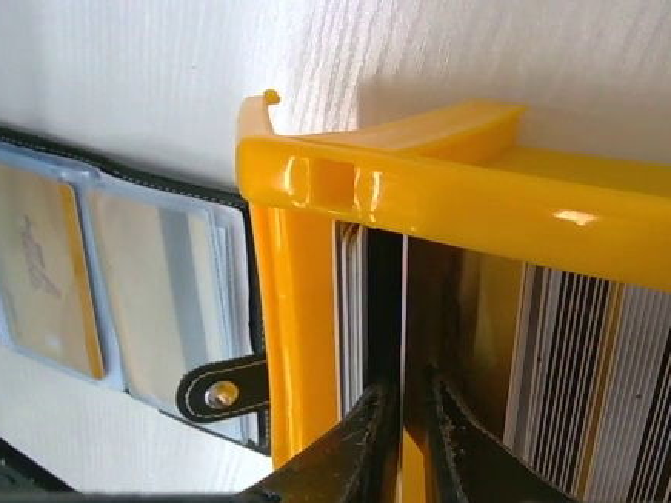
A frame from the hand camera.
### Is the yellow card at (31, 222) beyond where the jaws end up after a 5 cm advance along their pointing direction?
yes

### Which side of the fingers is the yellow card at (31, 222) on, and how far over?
It comes to 6 in to the left.

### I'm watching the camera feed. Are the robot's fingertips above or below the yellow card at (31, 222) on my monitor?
In the picture, the robot's fingertips are below the yellow card at (31, 222).

